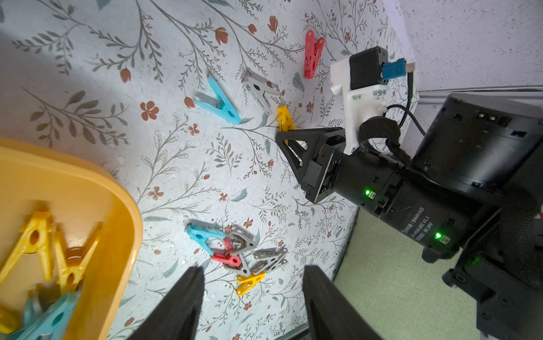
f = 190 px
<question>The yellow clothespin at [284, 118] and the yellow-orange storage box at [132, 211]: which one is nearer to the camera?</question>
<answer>the yellow-orange storage box</answer>
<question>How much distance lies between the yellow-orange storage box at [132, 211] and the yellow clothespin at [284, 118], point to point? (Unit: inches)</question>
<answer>8.6 in</answer>
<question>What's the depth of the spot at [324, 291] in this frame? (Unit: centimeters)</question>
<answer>7.2 cm</answer>
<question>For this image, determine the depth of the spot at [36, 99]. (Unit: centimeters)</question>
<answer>13.8 cm</answer>
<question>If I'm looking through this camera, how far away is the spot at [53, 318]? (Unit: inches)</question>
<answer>6.1 in</answer>
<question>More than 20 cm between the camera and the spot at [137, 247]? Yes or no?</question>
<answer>no</answer>
